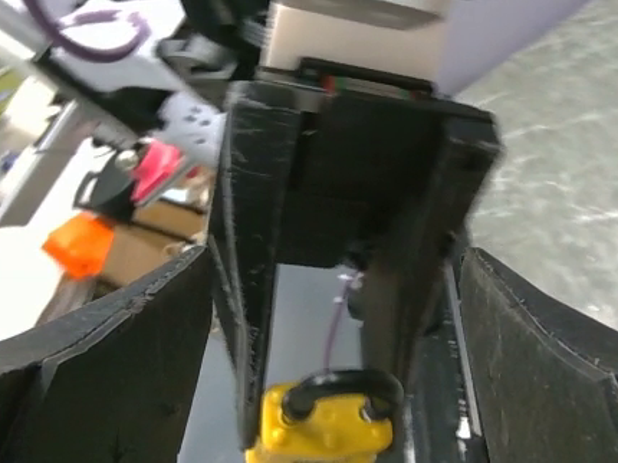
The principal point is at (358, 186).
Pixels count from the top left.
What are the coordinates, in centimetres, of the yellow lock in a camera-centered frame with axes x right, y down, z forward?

(-0.7, 8.5, 18.6)

